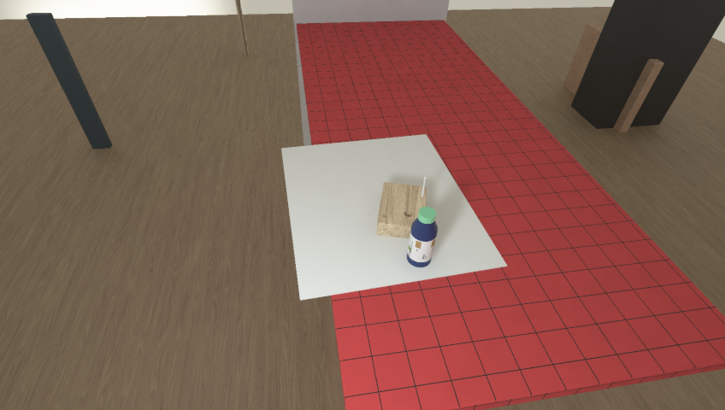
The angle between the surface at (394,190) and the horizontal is 0°.
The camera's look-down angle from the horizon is 42°.
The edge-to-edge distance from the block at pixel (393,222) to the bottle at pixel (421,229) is 0.9 inches.
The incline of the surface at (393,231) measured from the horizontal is 90°.
